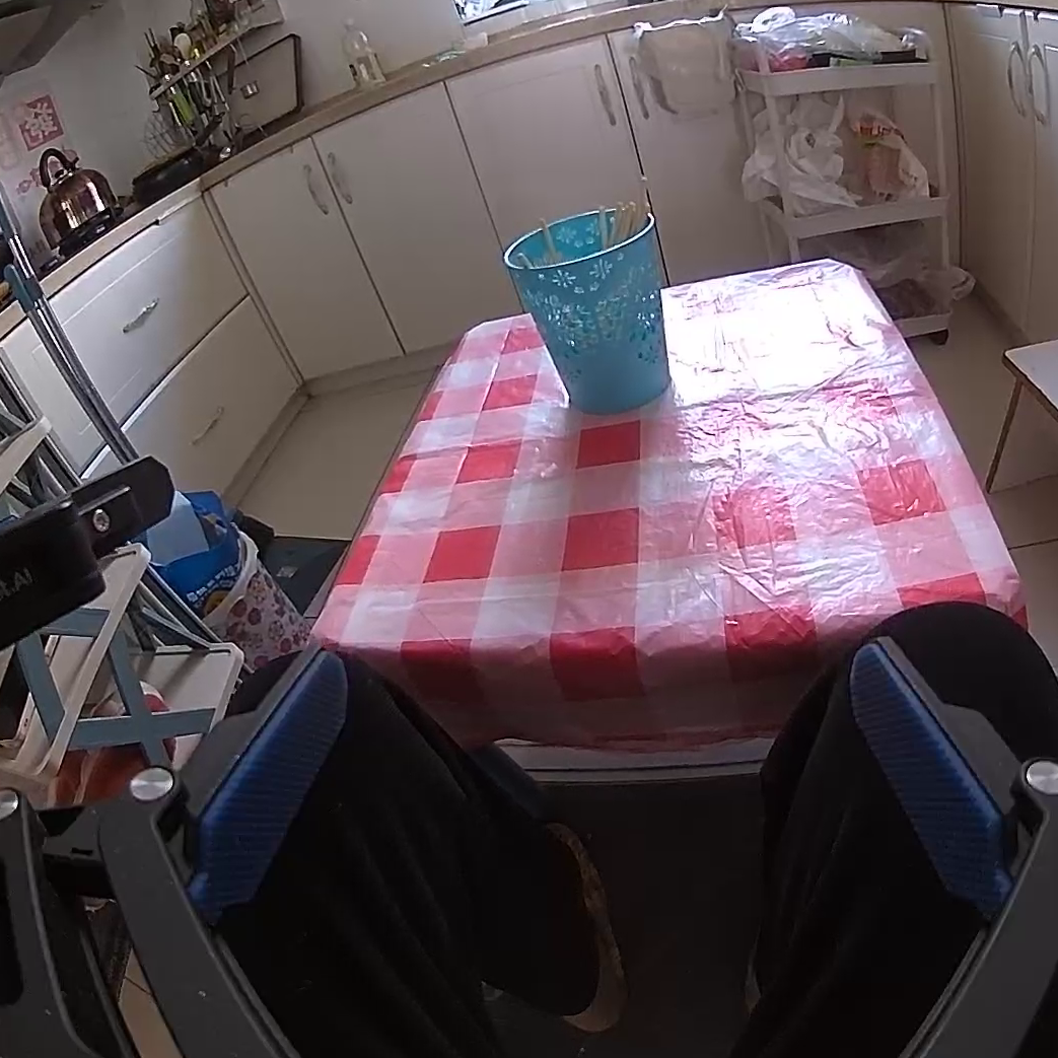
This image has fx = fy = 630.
For the teal perforated utensil cup seen at (592, 299), the width is 109 mm.
The teal perforated utensil cup seen at (592, 299) sits 496 mm from the camera.
